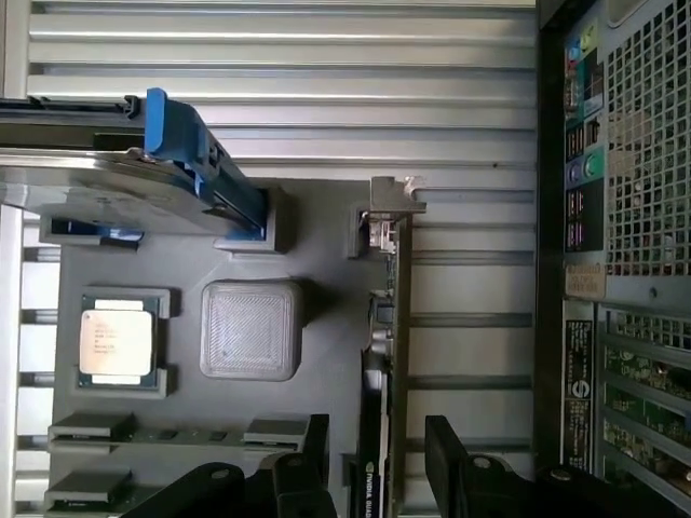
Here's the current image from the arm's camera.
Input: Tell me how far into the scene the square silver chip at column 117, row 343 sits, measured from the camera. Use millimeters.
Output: 246 mm
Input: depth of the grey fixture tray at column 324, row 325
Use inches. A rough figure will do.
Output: 10 in
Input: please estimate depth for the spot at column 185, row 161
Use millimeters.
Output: 113 mm
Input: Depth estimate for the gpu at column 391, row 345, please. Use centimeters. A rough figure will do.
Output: 19 cm
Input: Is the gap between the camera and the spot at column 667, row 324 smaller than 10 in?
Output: yes
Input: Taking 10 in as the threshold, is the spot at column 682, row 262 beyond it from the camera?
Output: no
